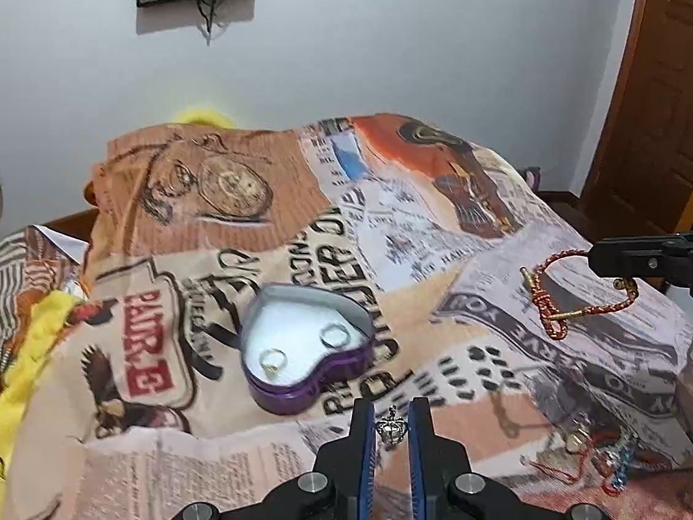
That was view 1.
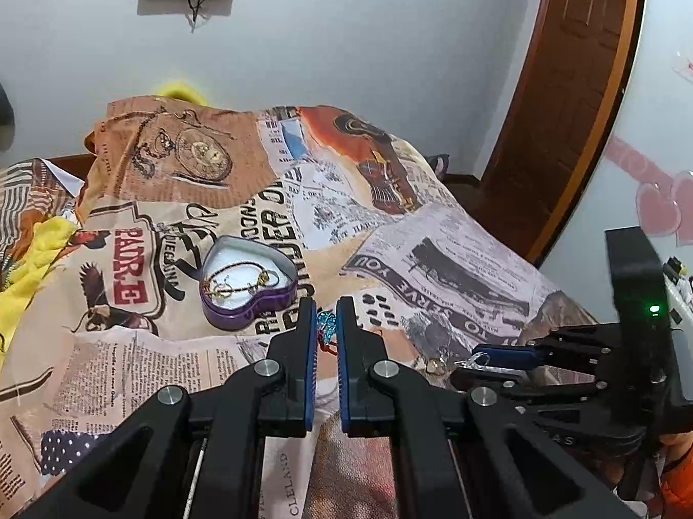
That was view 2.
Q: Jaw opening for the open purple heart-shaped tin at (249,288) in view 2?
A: 0.099 metres.
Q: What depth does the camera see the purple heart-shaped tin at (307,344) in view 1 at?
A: 0.264 metres.
